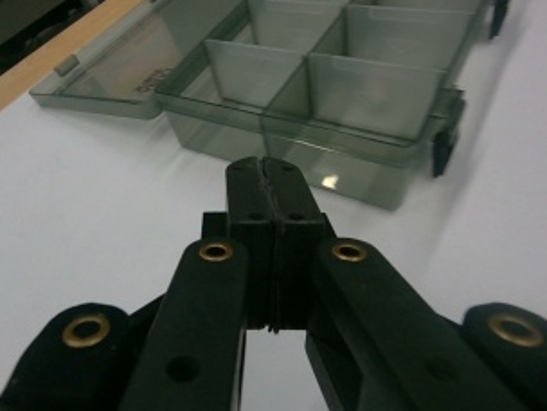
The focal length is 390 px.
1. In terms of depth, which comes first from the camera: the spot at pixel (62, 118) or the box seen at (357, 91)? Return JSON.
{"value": "box seen at (357, 91)"}
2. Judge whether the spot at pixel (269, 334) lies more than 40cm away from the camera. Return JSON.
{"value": false}
